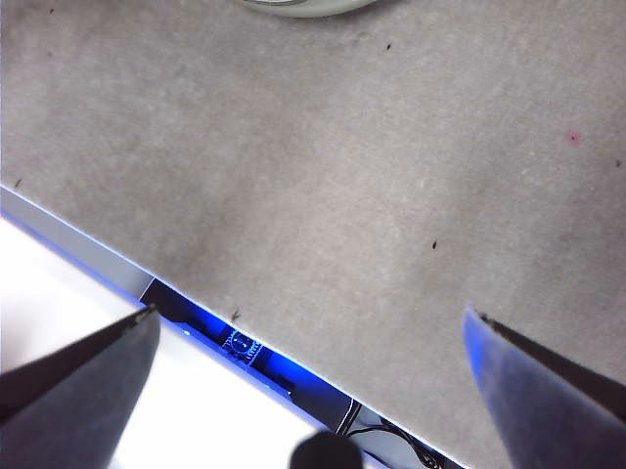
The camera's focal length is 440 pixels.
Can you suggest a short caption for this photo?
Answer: A gripper hovers over a mostly bare, speckled grey surface.
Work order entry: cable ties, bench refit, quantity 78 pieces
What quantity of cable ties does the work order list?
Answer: The work order lists 78 pieces.
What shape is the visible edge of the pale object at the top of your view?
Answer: Its visible edge is curved.
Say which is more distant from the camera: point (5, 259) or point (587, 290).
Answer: Point (5, 259).
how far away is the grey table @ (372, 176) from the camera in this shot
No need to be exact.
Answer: 346 millimetres.
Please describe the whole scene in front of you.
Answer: You are looking down at a greyish, speckled surface with a few small dark marks and a small red spot. Past its edge at the lower left are a bright white area, some blue-lit equipment and dark cables. Blurry dark gripper parts show at the bottom, and part of a pale rounded object shows at the top.
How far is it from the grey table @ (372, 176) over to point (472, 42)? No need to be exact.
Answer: 134 millimetres.
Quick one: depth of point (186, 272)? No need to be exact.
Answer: 350 millimetres.
